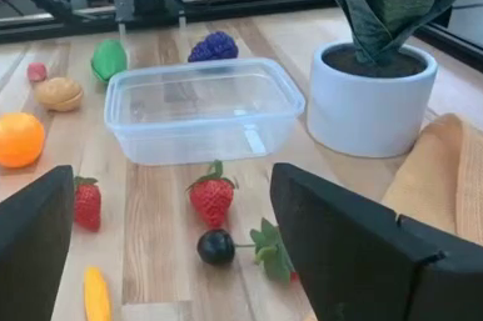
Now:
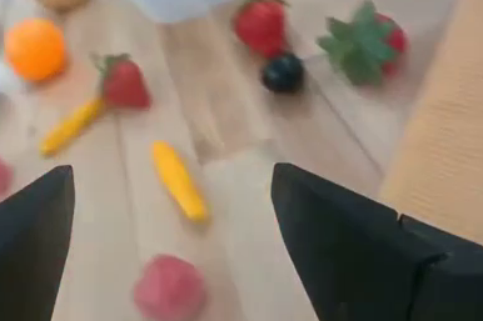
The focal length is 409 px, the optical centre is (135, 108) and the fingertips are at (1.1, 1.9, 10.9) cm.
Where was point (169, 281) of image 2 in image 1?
out of view
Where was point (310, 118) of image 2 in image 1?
[227, 293]
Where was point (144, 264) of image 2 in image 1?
out of view
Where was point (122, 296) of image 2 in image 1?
out of view
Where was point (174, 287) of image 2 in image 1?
out of view
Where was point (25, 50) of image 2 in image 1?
[7, 138]
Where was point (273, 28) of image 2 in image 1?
[220, 205]
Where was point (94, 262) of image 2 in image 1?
out of view
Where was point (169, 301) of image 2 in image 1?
out of view
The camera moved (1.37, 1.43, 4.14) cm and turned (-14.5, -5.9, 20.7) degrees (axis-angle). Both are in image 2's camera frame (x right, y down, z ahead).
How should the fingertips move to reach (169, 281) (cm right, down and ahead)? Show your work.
Same point in image 1: out of view, so can't triangulate
Depth by eye ≈ 17.3 cm
Right of the camera = (x - centre x) × depth / focal length = (169 - 135) × 17.3 / 409 = 1.4 cm
Down from the camera = (y - centre y) × depth / focal length = (281 - 108) × 17.3 / 409 = 7.3 cm
From the fingertips = (right, down, depth) - fingertips = (1.4, 7.3, 17.3) - (1.1, 1.9, 10.9) = (0.3, 5.4, 6.4) cm
Would the fingertips close on that exact spot? no
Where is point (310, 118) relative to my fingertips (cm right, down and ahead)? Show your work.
Same point in image 1: (227, 293)
Lens distortion: small, but the parallax is too slight for a reliable depth
Depth by eye ≈ 21.9 cm
Right of the camera = (x - centre x) × depth / focal length = (310 - 135) × 21.9 / 409 = 9.4 cm
Down from the camera = (y - centre y) × depth / focal length = (118 - 108) × 21.9 / 409 = 0.5 cm
From the fingertips = (right, down, depth) - fingertips = (9.4, 0.5, 21.9) - (1.1, 1.9, 10.9) = (8.3, -1.4, 11.0) cm
Would the fingertips close on that exact spot? no
